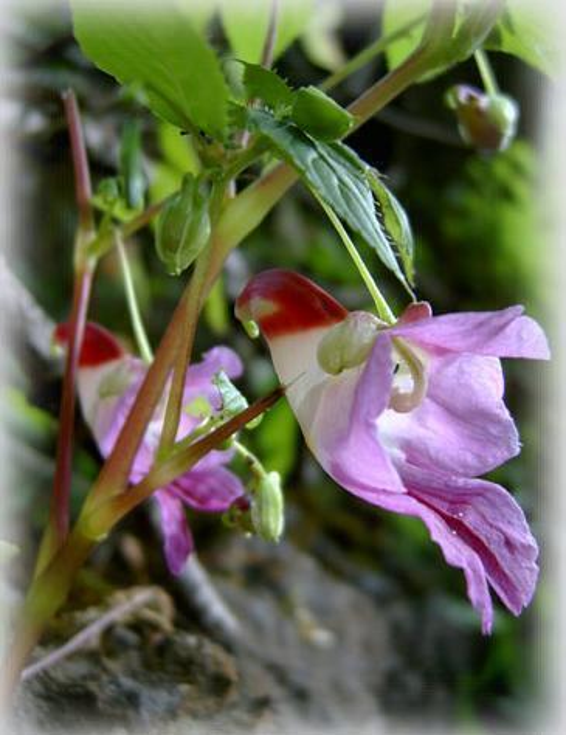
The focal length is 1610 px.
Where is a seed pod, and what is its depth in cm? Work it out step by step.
Pixel: (183, 225)
Opposite edges: (171, 273), (196, 177)
Size in the image = √((196 - 171)² + (273 - 177)²) = 99 px
Real size ≈ 1.2 cm
Distance from the camera = focal length × real size / size in the image = 1610 × 1.2 / 99 = 19.5 cm
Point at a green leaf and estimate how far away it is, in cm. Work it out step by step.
Pixel: (332, 180)
Opposite edges: (261, 110), (405, 284)
Size in the image = √((405 - 261)² + (284 - 110)²) = 226 px
Real size ≈ 2.4 cm
Distance from the camera = focal length × real size / size in the image = 1610 × 2.4 / 226 = 17.1 cm
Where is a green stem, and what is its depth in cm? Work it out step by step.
Pixel: (76, 341)
Opposite edges: (39, 569), (72, 90)
Size in the image = √((72 - 39)² + (569 - 90)²) = 480 px
Real size ≈ 6.8 cm
Distance from the camera = focal length × real size / size in the image = 1610 × 6.8 / 480 = 22.8 cm
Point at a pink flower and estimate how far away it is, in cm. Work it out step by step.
Pixel: (410, 419)
Opposite edges: (283, 270), (537, 574)
Size in the image = √((537 - 283)² + (574 - 270)²) = 396 px
Real size ≈ 4.7 cm
Distance from the camera = focal length × real size / size in the image = 1610 × 4.7 / 396 = 19.1 cm
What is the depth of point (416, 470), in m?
0.192
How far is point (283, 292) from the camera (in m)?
0.201
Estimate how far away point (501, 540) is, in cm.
19.1
